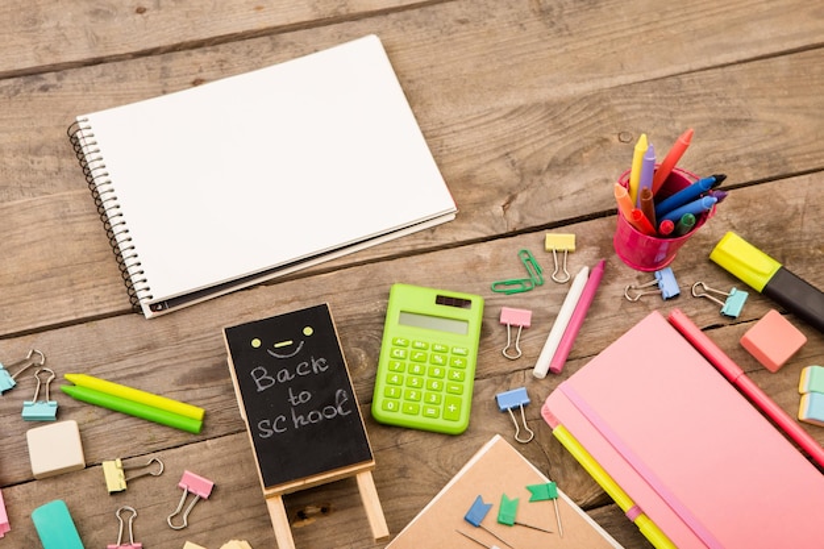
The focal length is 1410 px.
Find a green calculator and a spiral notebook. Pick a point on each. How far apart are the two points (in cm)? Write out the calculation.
Green calculator: at (428, 358), depth ≈ 82.8 cm
Spiral notebook: at (259, 175), depth ≈ 88.2 cm
Offset in the image plane ≈ 15.3 cm
Depth offset = 88.2 - 82.8 = 5.4 cm
Total distance = sqrt(offset in the image plane^2 + depth offset^2) = sqrt(15.3^2 + 5.4^2) = 16.2 cm
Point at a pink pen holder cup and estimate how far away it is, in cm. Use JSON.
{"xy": [648, 244], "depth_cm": 83.3}
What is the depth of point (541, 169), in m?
0.900
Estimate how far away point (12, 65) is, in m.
0.921
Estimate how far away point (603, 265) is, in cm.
86.2
